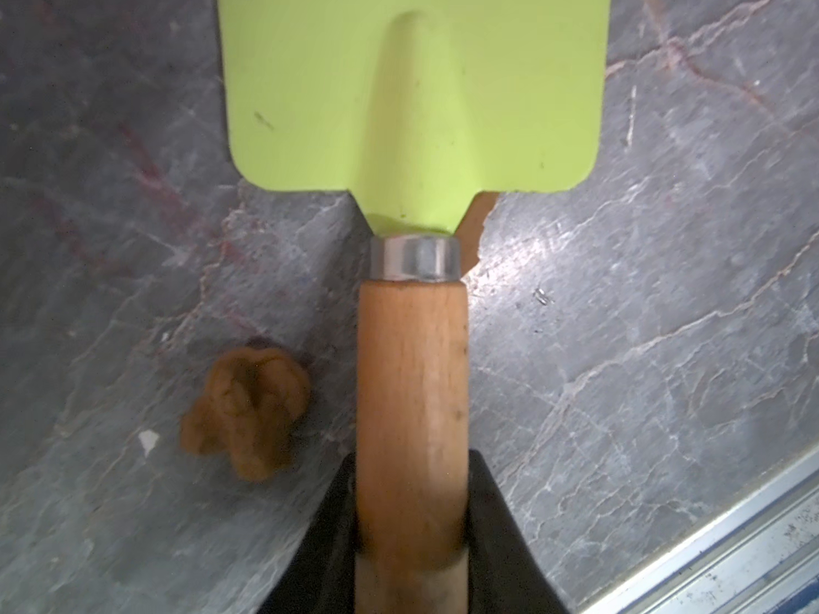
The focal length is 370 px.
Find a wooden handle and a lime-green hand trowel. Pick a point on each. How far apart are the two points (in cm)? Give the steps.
Wooden handle: at (411, 456), depth ≈ 6.7 cm
Lime-green hand trowel: at (415, 70), depth ≈ 7.4 cm
Difference across the image ≈ 6.8 cm
Depth difference = 7.4 - 6.7 = 0.7 cm
Straight-line distance = sqrt(difference across the image^2 + depth difference^2) = sqrt(6.8^2 + 0.7^2) = 6.8 cm
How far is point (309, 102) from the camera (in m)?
0.074
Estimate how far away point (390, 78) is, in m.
0.074
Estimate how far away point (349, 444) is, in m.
0.093
